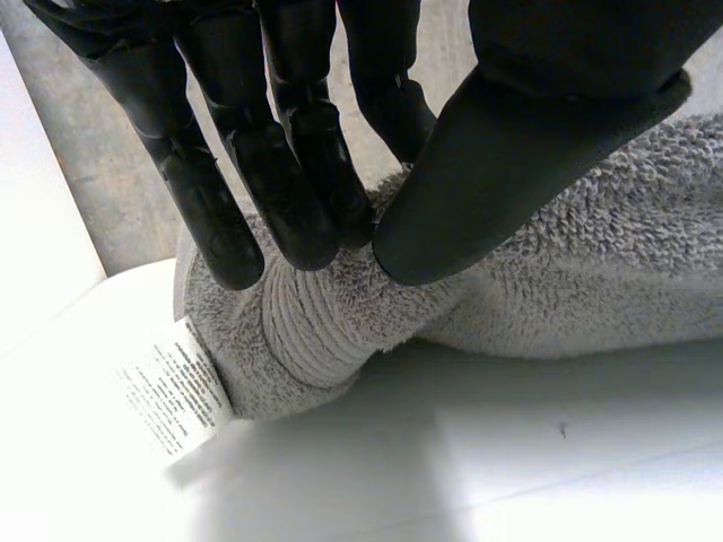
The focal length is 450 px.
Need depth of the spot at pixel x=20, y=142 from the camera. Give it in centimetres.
52.7 centimetres.
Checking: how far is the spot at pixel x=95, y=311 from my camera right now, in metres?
0.513 metres.
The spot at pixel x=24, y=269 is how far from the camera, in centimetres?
48.4 centimetres.
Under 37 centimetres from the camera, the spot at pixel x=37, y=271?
No.
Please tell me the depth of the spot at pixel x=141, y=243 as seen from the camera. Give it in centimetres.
64.3 centimetres.
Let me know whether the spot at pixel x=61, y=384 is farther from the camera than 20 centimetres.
Yes.
